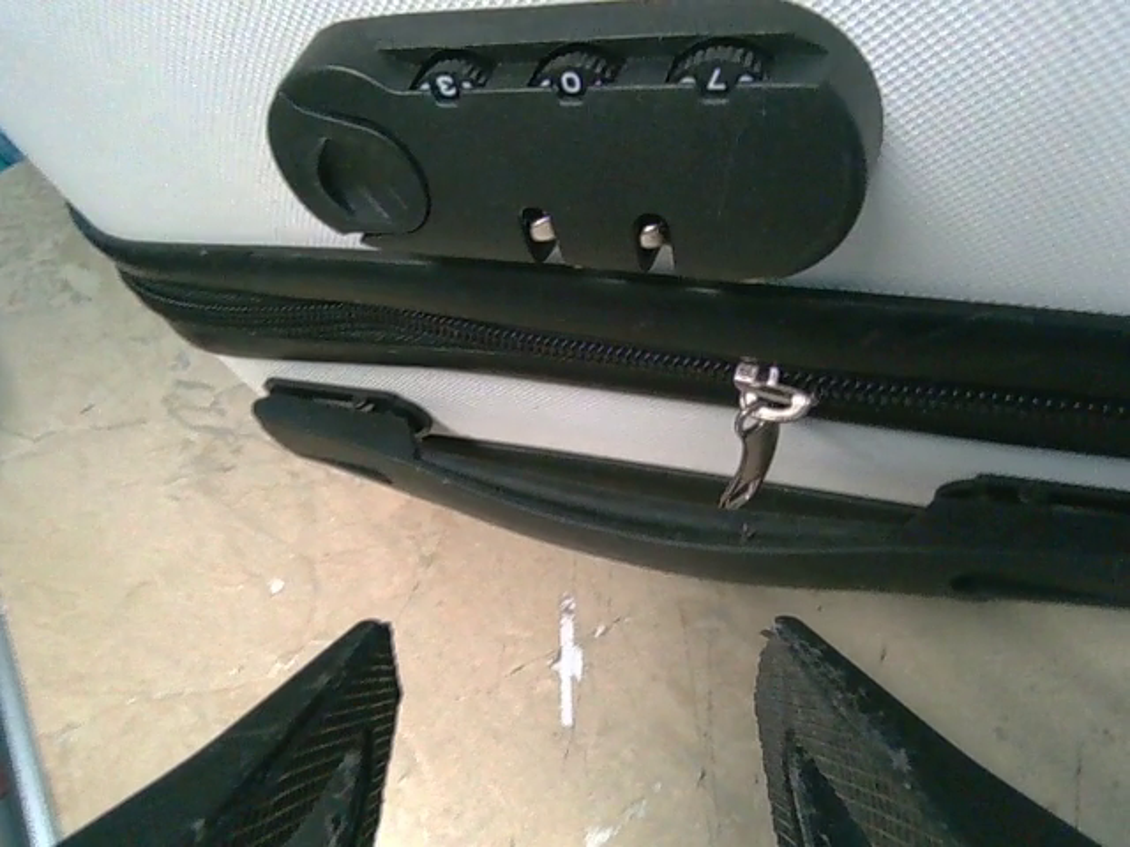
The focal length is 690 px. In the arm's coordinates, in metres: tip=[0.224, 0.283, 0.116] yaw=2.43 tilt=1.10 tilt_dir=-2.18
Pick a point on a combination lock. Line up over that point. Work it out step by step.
Combination lock: at (574, 124)
Where the gripper would land: (662, 771)
Gap right in the picture ≈ 0.010 m (measured in the arm's xy plane; from this camera angle, the point appears left of the landing spot)
Gap up in the picture ≈ 0.047 m
Picture right, in the arm's axes = (cos(yaw), sin(yaw)) = (cos(2.43), sin(2.43)) = (-0.757, 0.653)
Picture up, in the arm's axes = (-sin(yaw), cos(yaw)) = (-0.653, -0.757)
Move = gap right × picture right + gap up × picture up = 0.010 × (-0.757, 0.653) + 0.047 × (-0.653, -0.757) = (-0.038, -0.029) m
Target = tip + move = (0.224, 0.283) + (-0.038, -0.029) = (0.186, 0.254) m
Distance to move = √((-0.038)² + (-0.029)²) = 0.048 m
Already lined up (within 0.02 m)? 0.048 ≥ 0.02, so no
